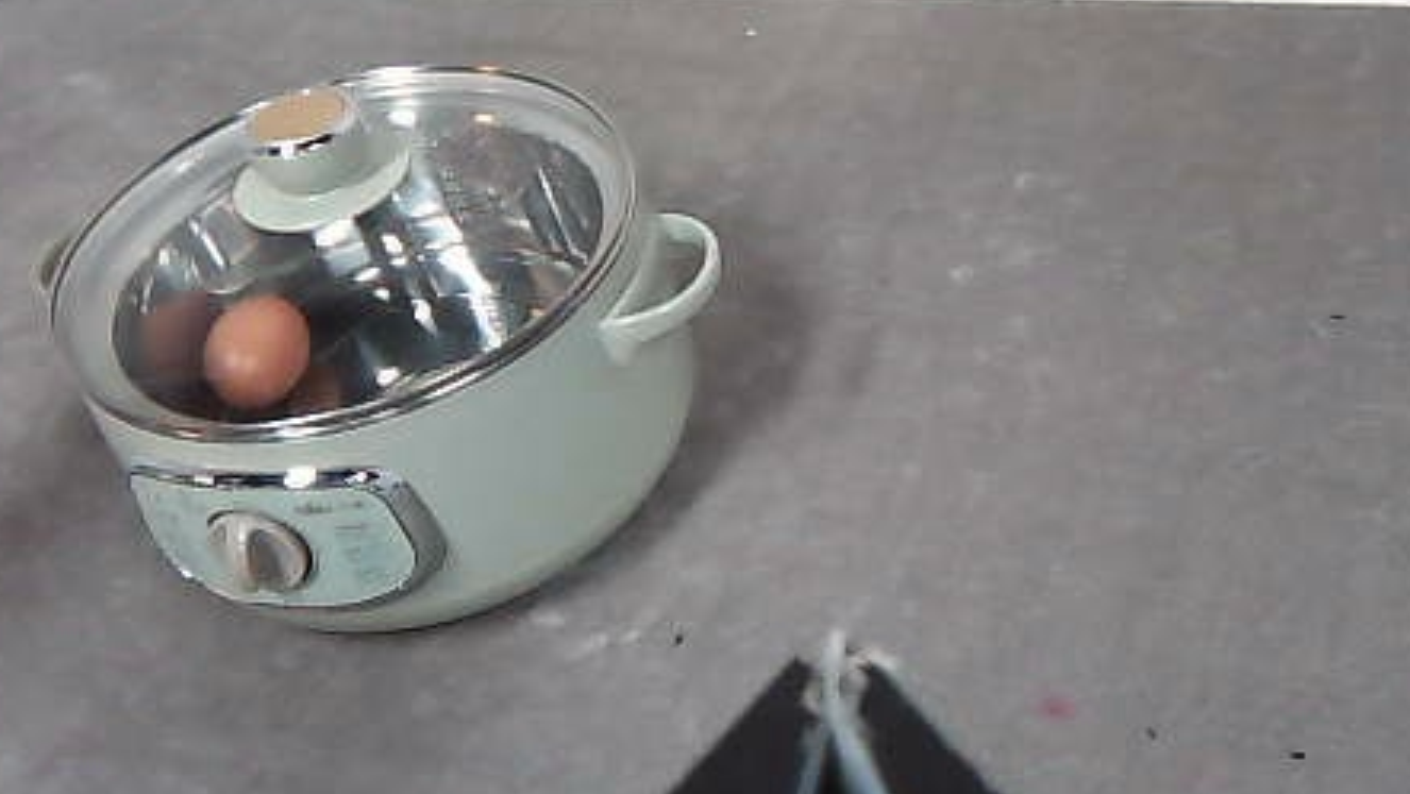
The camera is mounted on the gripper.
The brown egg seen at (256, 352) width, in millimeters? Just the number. 49
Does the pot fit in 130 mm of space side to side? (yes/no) No.
